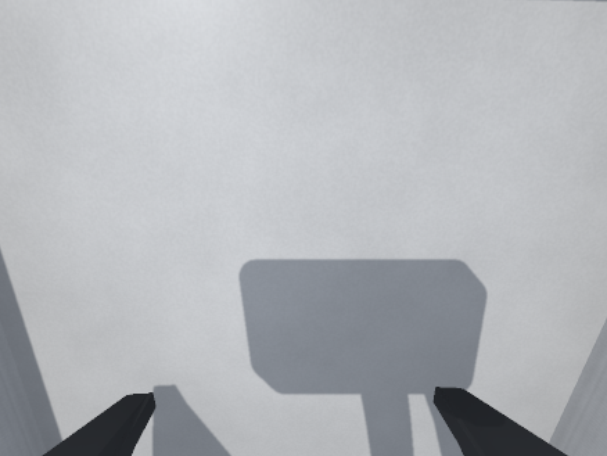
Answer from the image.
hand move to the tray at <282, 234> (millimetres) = 3 to the left, 46 up, 8 forward
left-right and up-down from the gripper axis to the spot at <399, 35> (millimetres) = 22 to the right, 90 up
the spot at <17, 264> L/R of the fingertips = left
